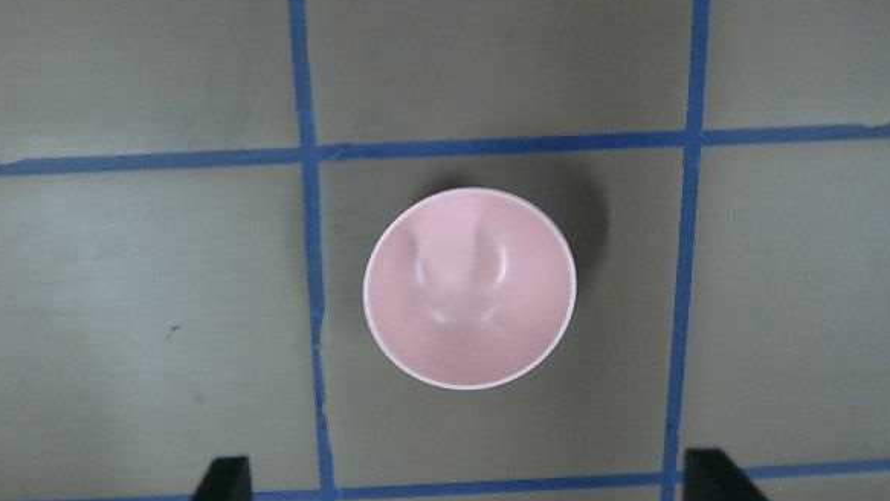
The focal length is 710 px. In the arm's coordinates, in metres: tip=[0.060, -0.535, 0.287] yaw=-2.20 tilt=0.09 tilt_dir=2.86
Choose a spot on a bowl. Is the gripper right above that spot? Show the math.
Bowl: at (469, 289)
Spot straight below the gripper: (419, 220)
Error right in the picture ~ 0.031 m
Error up in the picture ~ -0.046 m
Picture right, in the arm's axes = (cos(yaw), sin(yaw)) = (cos(-2.20), sin(-2.20)) = (-0.589, -0.808)
Picture up, in the arm's axes = (-sin(yaw), cos(yaw)) = (0.808, -0.589)
Move = error right * picture right + error up * picture up = 0.031 * (-0.589, -0.808) + (-0.046) * (0.808, -0.589) = (-0.055, 0.002) m
Target = tip + move = (0.060, -0.535) + (-0.055, 0.002) = (0.005, -0.533) m
Distance to move = sqrt((-0.055)**2 + 0.002**2) = 0.055 m
Lined up (within 0.02 m)? 0.055 >= 0.02, so no
